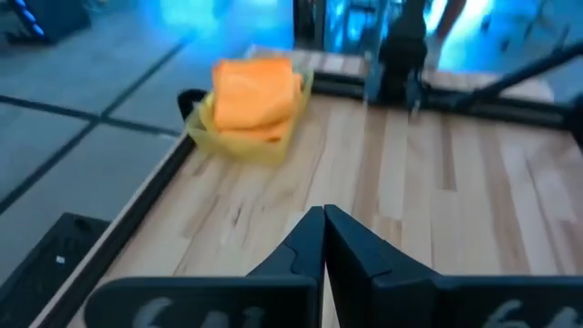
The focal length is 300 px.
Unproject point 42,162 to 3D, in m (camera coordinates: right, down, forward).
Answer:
(-1.503, -0.028, 1.741)

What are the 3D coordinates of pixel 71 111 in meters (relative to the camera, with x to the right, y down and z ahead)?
(-1.581, -0.395, 2.073)

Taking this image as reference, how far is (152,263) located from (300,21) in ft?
8.726

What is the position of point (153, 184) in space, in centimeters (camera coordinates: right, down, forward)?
(-24.2, 3.0, 50.6)

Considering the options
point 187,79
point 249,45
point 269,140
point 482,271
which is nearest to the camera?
point 482,271

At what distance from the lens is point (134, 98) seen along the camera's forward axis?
2.158m

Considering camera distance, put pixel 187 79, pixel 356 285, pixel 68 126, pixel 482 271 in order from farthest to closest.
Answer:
pixel 187 79 > pixel 68 126 > pixel 482 271 > pixel 356 285

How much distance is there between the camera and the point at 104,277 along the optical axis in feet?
1.357

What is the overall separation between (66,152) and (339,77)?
1861mm

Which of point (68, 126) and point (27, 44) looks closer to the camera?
point (68, 126)

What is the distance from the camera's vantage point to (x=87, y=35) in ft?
9.373

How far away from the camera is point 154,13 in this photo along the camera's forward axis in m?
3.202

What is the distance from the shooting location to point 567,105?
602mm

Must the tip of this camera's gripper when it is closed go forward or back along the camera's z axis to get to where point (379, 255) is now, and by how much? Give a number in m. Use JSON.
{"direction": "back", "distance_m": 0.042}

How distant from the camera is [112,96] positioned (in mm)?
2184

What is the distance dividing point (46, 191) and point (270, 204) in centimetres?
171.2

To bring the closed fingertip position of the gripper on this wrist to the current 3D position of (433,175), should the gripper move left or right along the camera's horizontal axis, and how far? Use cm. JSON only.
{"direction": "right", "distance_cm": 23.8}

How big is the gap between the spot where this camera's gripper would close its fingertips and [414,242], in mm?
383

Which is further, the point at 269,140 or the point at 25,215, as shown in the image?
the point at 25,215

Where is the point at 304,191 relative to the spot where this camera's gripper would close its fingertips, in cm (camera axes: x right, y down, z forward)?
(0.8, 2.3, 39.7)

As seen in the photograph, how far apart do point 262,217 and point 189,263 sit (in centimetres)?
12.8

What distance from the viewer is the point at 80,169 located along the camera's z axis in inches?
66.82

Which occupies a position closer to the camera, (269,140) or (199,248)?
(199,248)

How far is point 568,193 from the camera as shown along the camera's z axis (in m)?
0.491

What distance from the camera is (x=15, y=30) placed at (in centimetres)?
272.4

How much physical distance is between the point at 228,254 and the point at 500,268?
1.271 ft

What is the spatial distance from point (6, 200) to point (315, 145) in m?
1.858
